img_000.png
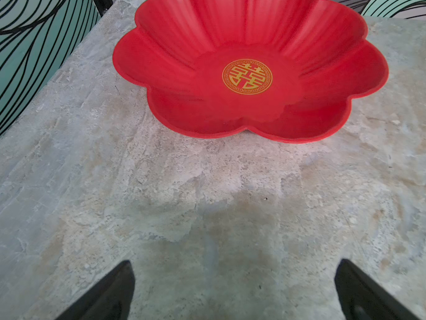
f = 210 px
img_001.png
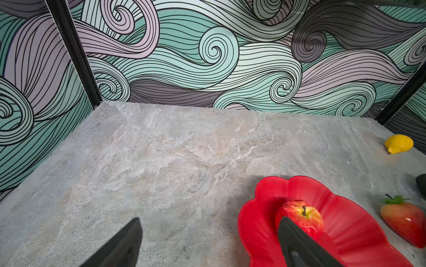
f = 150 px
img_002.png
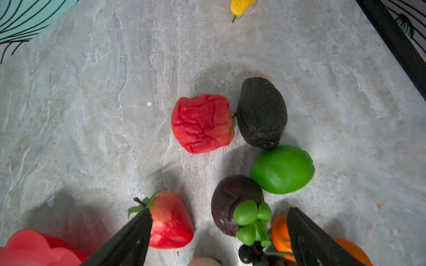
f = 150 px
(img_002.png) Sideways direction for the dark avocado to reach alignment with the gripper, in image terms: left.
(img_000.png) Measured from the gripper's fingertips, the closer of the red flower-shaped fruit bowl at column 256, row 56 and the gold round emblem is the gold round emblem.
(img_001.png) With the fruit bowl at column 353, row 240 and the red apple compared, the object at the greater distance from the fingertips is the fruit bowl.
